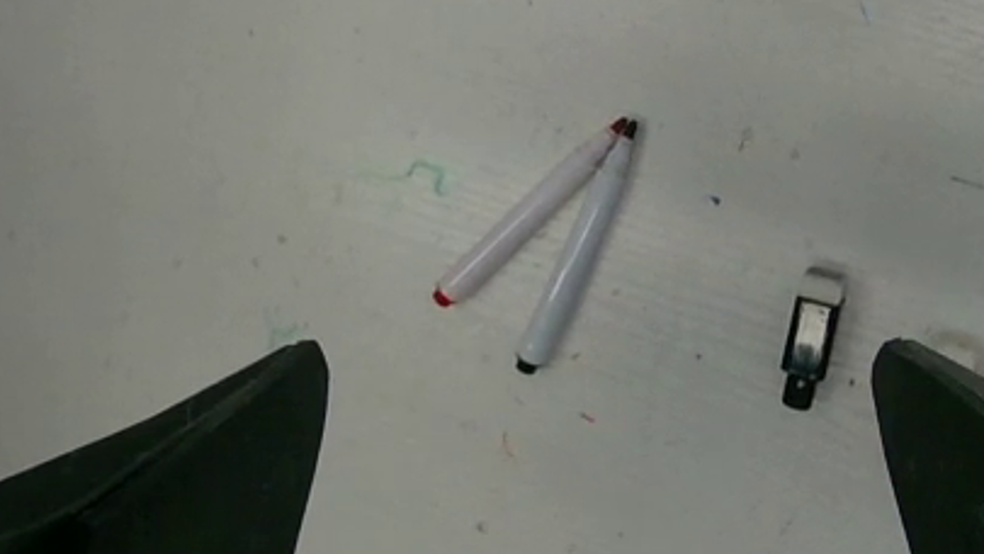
> Where's the pen seen at (569, 283) relative to the claw, left or right? Tell me briefly.
Left for the pen seen at (569, 283).
> Depth estimate for the pen seen at (569, 283), please. Answer in m. Round it. Tell me briefly.
The depth is 0.30 metres.
